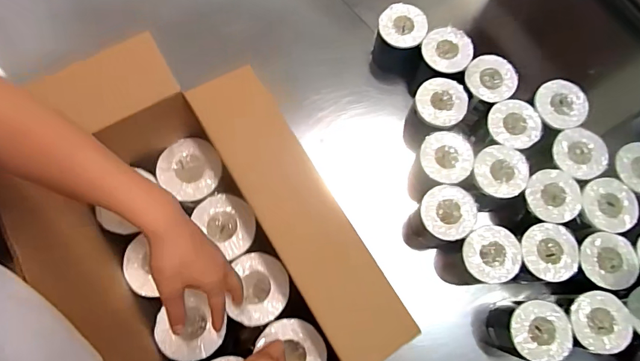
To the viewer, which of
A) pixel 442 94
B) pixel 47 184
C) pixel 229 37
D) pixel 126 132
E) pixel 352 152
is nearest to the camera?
pixel 47 184

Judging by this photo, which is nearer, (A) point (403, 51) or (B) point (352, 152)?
(A) point (403, 51)

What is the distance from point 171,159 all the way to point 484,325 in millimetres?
605

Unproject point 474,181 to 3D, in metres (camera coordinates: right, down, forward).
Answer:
(0.264, 0.001, 0.714)

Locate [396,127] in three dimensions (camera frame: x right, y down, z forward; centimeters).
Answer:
(15.6, -10.8, 85.1)

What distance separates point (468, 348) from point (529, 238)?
228 mm

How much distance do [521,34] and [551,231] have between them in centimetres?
51.5

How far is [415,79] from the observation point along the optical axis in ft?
2.71

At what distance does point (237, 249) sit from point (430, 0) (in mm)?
749

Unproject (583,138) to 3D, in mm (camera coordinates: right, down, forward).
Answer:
(456, -73, 722)

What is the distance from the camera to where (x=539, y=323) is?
644mm

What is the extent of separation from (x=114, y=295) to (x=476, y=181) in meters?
0.57

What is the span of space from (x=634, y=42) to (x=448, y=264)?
64.1 cm

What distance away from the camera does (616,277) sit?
656 millimetres

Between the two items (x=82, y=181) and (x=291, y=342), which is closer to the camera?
(x=82, y=181)

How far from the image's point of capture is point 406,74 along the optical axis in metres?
0.83

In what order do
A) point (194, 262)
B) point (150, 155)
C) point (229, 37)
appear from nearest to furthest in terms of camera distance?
point (194, 262) → point (150, 155) → point (229, 37)

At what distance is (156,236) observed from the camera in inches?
16.69

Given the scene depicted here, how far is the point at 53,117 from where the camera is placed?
1.216 feet

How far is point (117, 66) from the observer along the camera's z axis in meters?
0.65

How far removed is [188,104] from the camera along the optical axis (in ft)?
1.75

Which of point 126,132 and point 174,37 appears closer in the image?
point 126,132

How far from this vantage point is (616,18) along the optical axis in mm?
903
